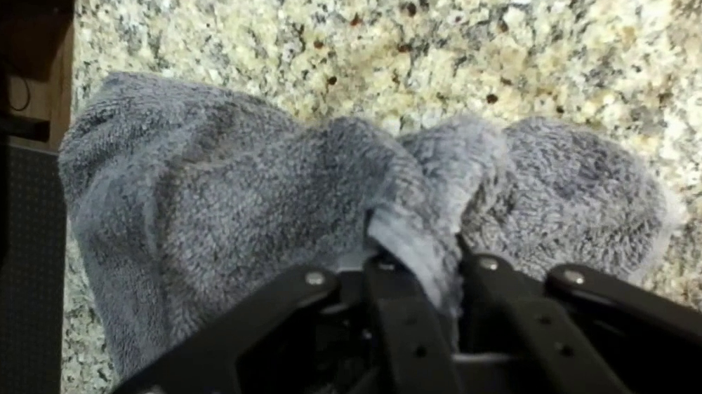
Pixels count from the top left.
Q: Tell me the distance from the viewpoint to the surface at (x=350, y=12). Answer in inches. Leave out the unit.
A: 10.5
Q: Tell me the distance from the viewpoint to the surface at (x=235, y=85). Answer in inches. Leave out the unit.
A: 11.2
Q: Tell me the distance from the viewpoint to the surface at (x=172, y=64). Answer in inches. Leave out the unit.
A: 11.4
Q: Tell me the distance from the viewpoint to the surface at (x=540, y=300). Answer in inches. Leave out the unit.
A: 4.3
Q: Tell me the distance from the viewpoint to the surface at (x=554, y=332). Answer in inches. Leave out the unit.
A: 3.8
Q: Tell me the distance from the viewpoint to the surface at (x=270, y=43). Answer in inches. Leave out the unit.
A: 10.9
